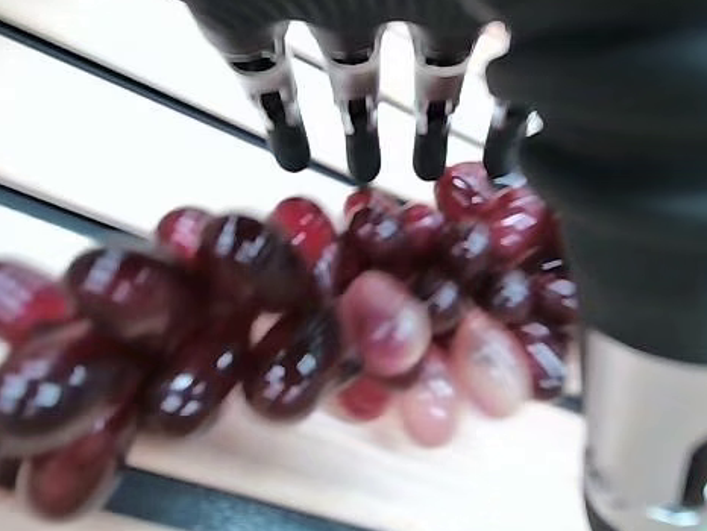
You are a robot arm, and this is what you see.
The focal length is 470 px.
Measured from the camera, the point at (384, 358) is 125 millimetres away.
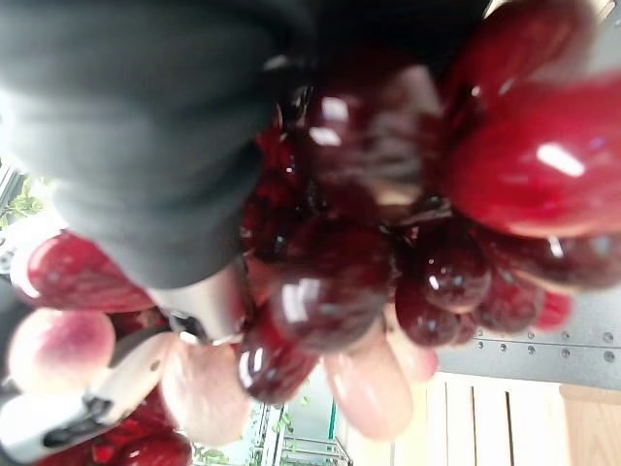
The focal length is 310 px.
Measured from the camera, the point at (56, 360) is 85 millimetres away.
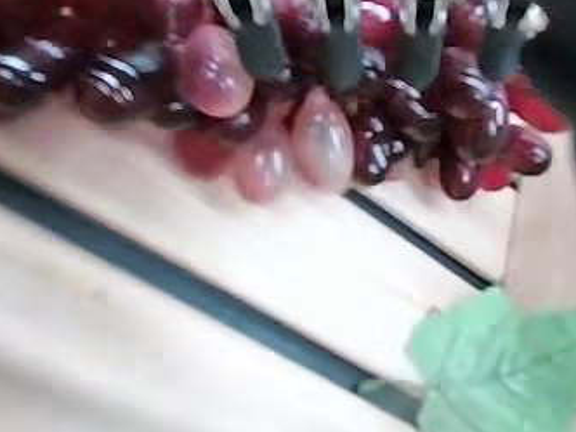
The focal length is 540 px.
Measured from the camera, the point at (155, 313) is 194 millimetres away.
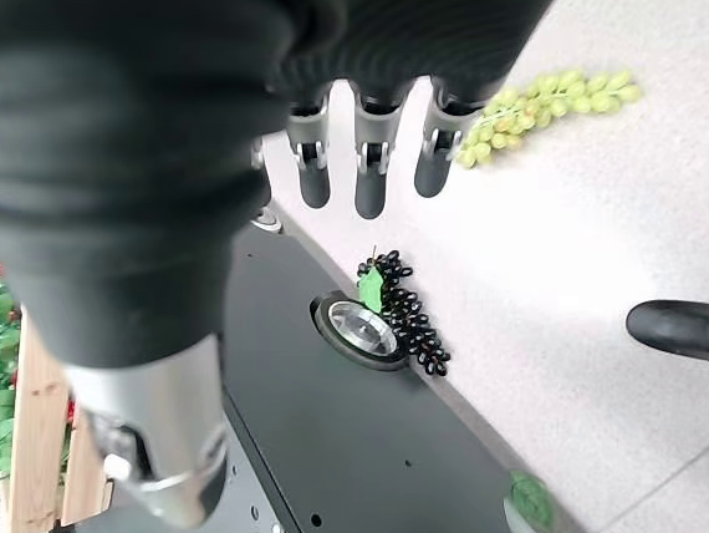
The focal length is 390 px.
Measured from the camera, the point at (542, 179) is 647 millimetres away.
